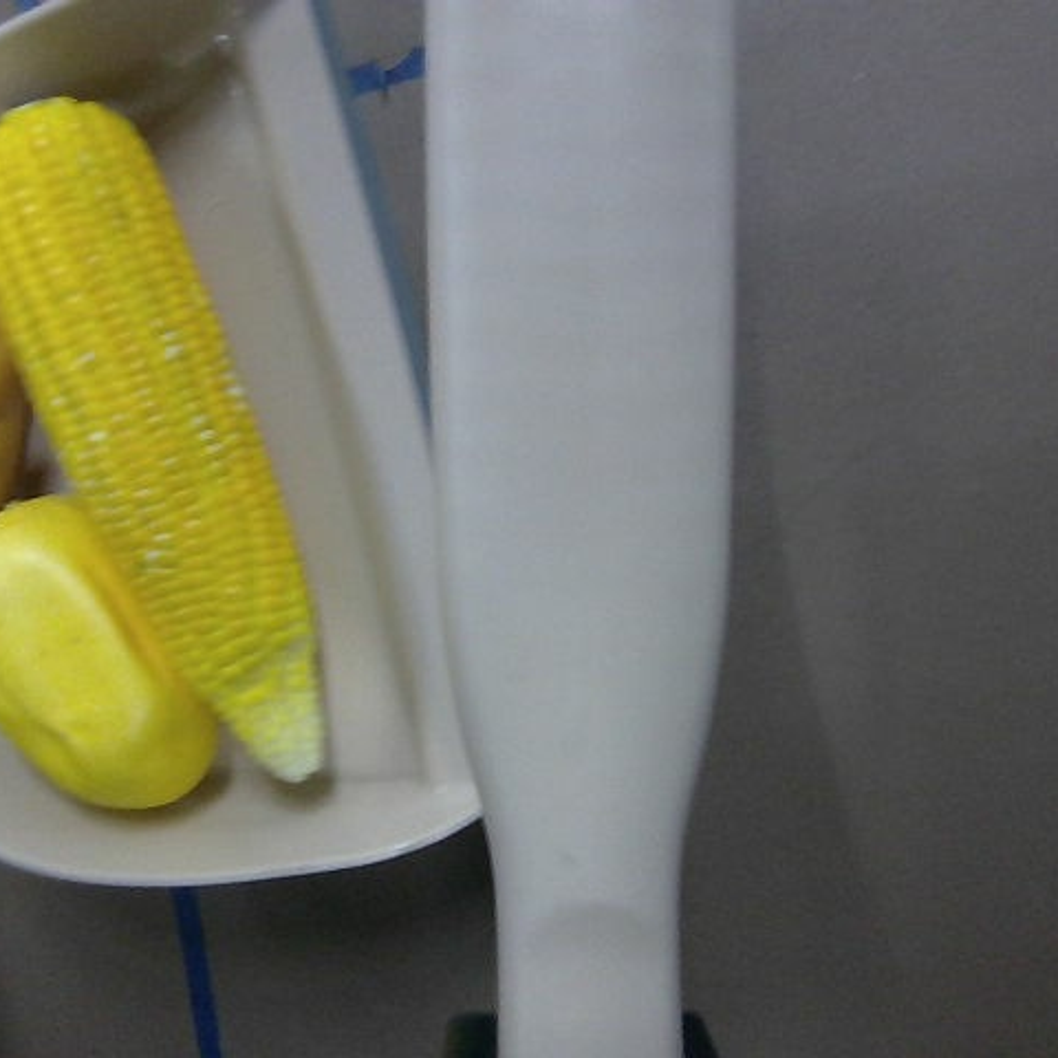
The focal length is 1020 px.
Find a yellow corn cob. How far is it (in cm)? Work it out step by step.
Pixel: (69, 221)
Edge pixels: (69, 480), (248, 407)
Apparent size = sqrt((248 - 69)^2 + (480 - 407)^2) = 193 px
Actual size: about 5.0 cm
Distance = focal length * actual size / apparent size = 1020 * 5.0 / 193 = 26.4 cm
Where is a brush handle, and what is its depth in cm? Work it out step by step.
Pixel: (578, 115)
Edge pixels: (441, 530), (725, 527)
Apparent size = sqrt((725 - 441)^2 + (530 - 527)^2) = 284 px
Actual size: about 3.4 cm
Distance = focal length * actual size / apparent size = 1020 * 3.4 / 284 = 12.2 cm
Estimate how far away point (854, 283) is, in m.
0.314
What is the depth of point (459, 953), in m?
0.353
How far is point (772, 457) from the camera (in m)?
0.322
